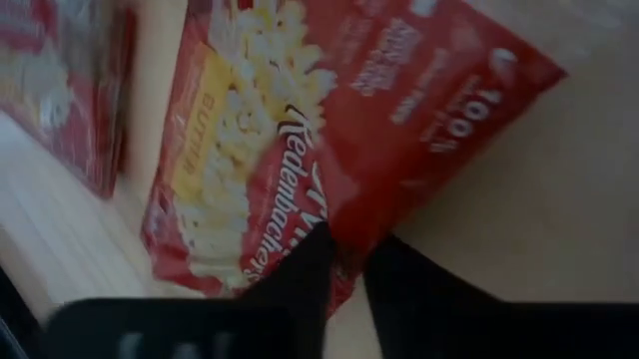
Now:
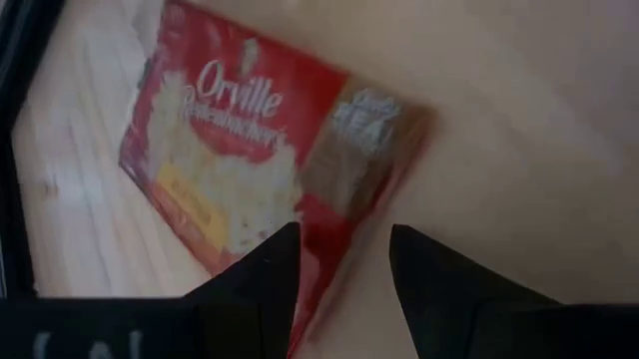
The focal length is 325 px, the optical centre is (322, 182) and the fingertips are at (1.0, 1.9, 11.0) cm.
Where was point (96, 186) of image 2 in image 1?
out of view
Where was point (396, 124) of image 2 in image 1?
[100, 3]
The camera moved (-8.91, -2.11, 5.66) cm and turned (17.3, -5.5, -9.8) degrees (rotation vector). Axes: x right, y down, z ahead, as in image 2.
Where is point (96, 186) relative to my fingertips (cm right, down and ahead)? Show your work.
Same point in image 1: out of view, so can't triangulate
Depth by eye: about 24.2 cm
Right of the camera: about -17.0 cm
Down from the camera: about 0.3 cm
Offset = (right, down, depth) - fingertips = (-17.0, 0.3, 24.2) - (1.0, 1.9, 11.0) = (-18.0, -1.6, 13.2) cm
Would closing now pinch that exact spot? no
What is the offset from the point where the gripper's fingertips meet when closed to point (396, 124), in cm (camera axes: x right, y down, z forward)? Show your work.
Same point in image 1: (100, 3)
Lens distortion: small
With the camera's turn undone = (100, 3) rotated by (-17.3, 5.5, 9.8) degrees = (185, 95)
Shift in x = 185 - 396 = -211 px
Pixels from centre = 185 - 322 = -137 px
Depth = (focal length * move right - pixels from centre * move ahead) / shift = (325 * (-8.91) - (-137) * 5.66) / (-211) = (-2895.75 - (-775.42)) / (-211) = -2120.33 / (-211) = 10.0 cm
Right of the camera = (x - centre x) * depth / focal length = (396 - 322) * 10.0 / 325 = 2.3 cm
Down from the camera = (y - centre y) * depth / focal length = (124 - 182) * 10.0 / 325 = -1.8 cm
Offset = (right, down, depth) - fingertips = (2.3, -1.8, 10.0) - (1.0, 1.9, 11.0) = (1.3, -3.7, -1.0) cm
Would closing now pinch that exact spot? no
